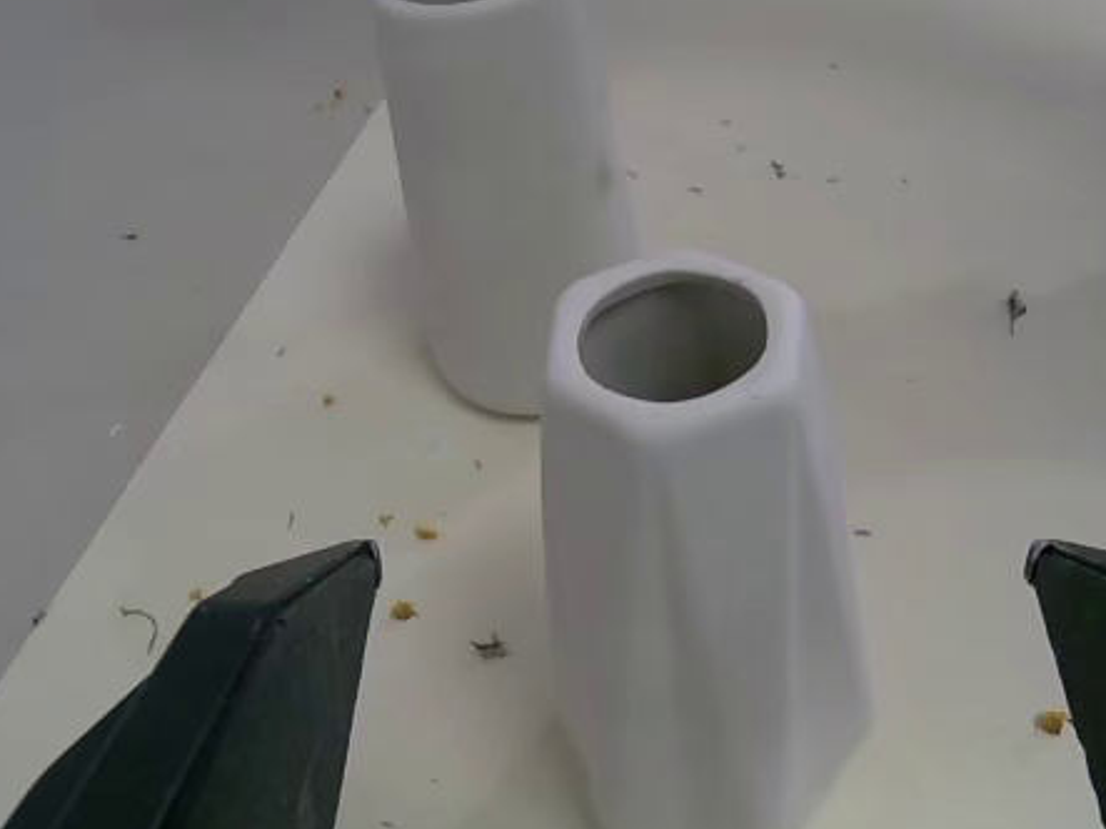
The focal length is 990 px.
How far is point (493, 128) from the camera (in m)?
0.266
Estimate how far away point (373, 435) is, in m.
0.348
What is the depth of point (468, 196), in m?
0.281
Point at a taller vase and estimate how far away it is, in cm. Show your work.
Pixel: (515, 193)
Edges: (403, 186), (615, 152)
Apparent size = √((615 − 403)² + (186 − 152)²) = 215 px
True size ≈ 6.4 cm
Depth = focal length × true size ÷ apparent size = 990 × 6.4 ÷ 215 = 29.5 cm
